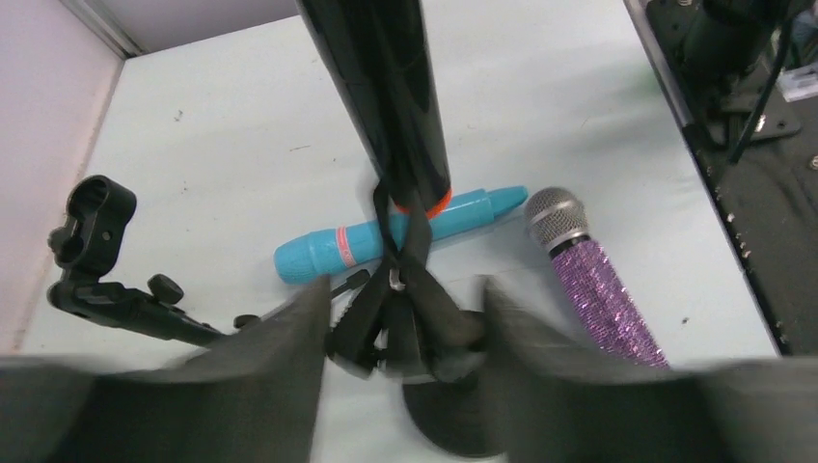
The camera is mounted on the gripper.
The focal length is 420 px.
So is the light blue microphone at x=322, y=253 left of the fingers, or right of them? left
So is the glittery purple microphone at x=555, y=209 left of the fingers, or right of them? right
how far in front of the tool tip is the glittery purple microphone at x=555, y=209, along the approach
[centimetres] ~14.7 centimetres
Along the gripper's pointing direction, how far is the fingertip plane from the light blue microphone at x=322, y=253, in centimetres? ~14.1 centimetres
